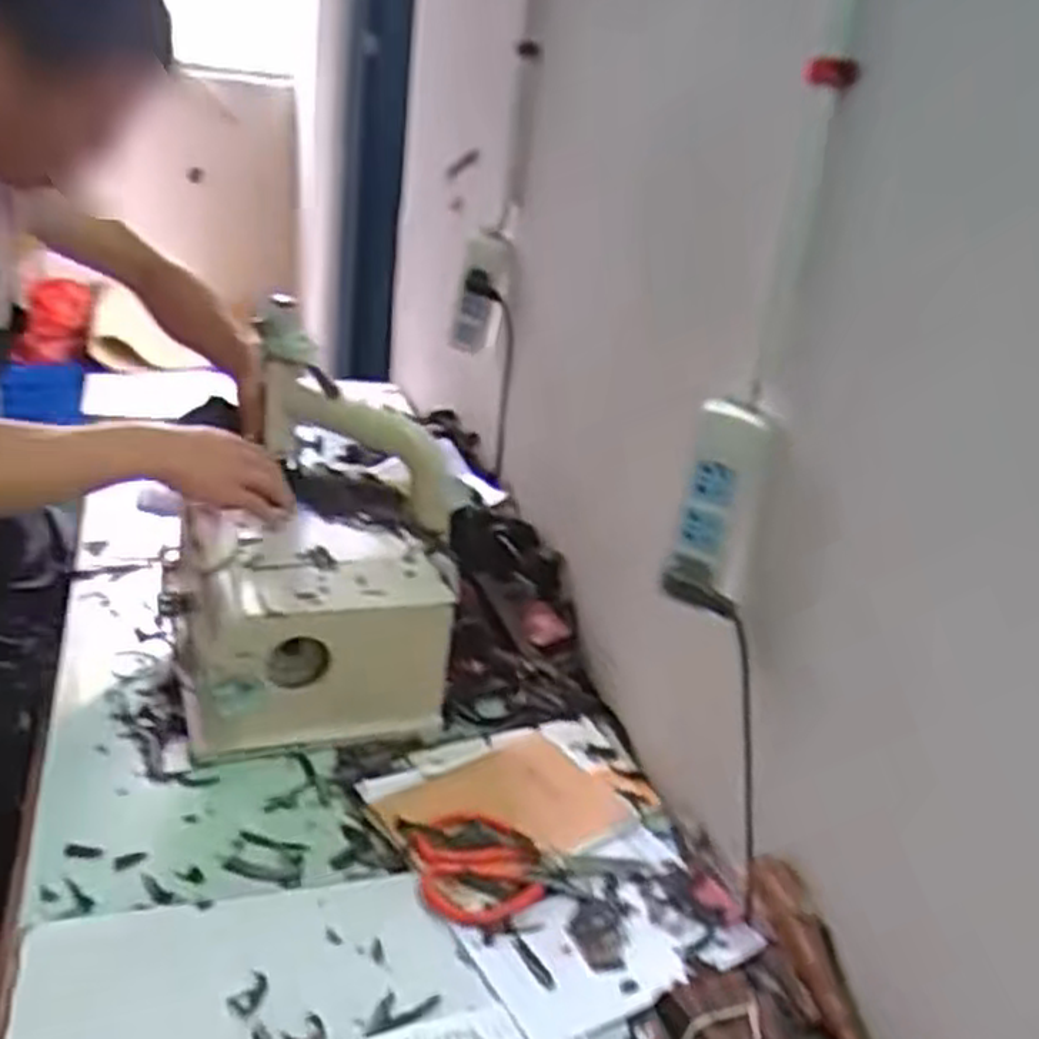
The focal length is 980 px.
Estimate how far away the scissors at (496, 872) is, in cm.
80.0
